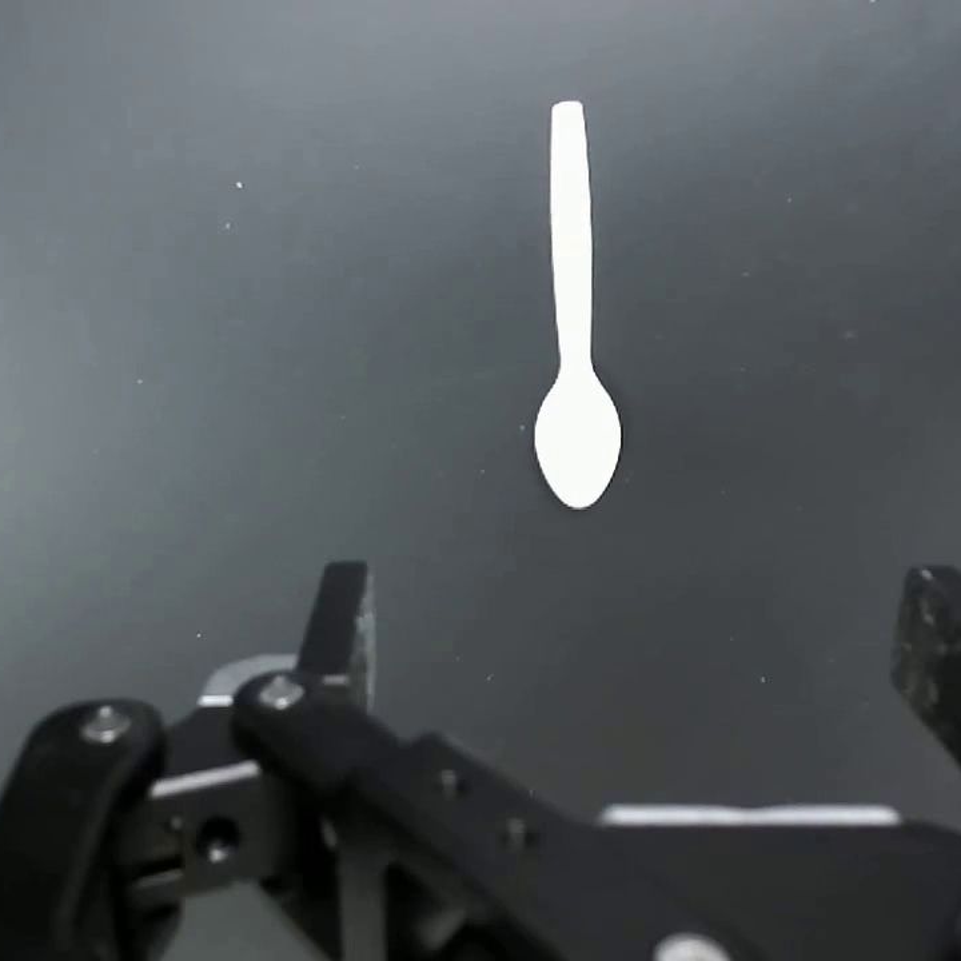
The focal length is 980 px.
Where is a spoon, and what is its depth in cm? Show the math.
Location: (579, 415)
Edges: (577, 103), (577, 509)
Size in pixels = 509 - 103 = 406 px
Actual size: about 14.9 cm
Depth = focal length * actual size / size in pixels = 980 * 14.9 / 406 = 36.0 cm
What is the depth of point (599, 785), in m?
0.43
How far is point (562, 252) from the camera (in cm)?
35.3
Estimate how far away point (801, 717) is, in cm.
41.2
